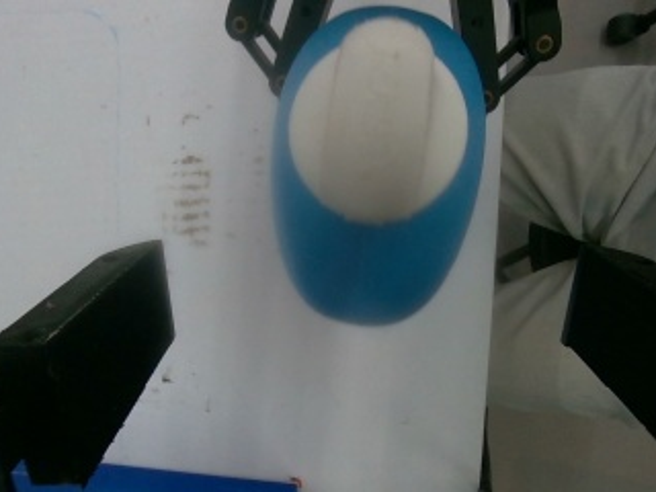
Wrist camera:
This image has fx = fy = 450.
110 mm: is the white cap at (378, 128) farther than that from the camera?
nope
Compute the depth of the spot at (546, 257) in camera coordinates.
538 mm
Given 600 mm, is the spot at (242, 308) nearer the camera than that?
yep
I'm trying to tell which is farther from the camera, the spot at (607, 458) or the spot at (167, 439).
the spot at (607, 458)
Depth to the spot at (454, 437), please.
345 mm
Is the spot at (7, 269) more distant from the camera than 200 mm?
yep
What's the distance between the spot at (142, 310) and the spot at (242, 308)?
270 mm
